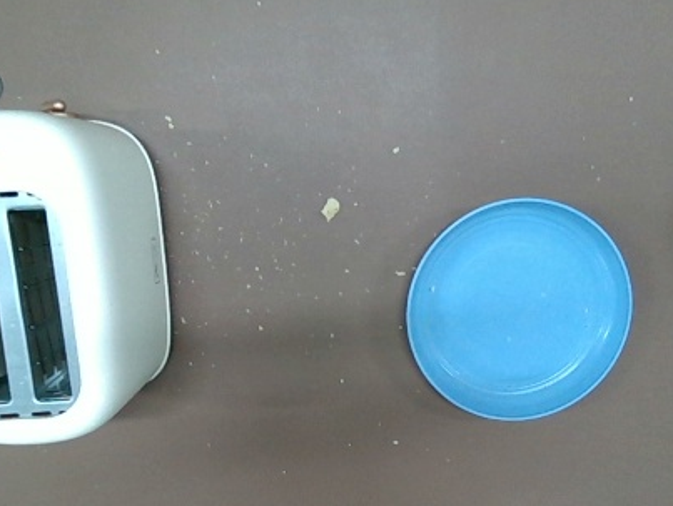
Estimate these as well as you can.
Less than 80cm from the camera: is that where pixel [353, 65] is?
yes
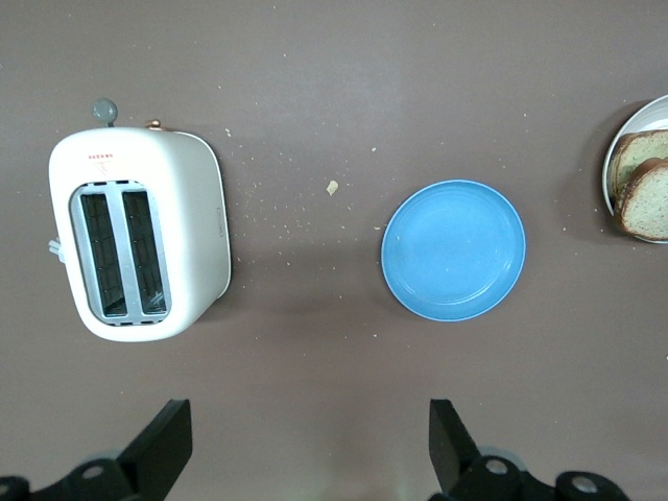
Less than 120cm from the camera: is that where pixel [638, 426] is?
yes
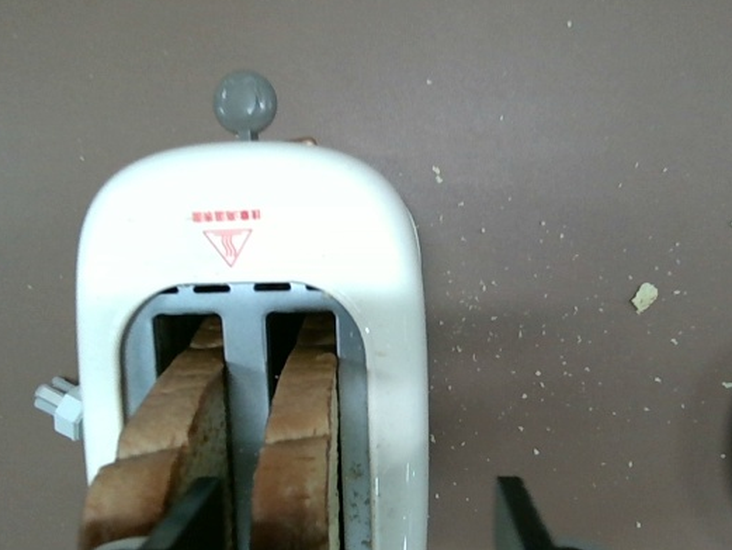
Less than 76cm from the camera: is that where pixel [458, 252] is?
yes
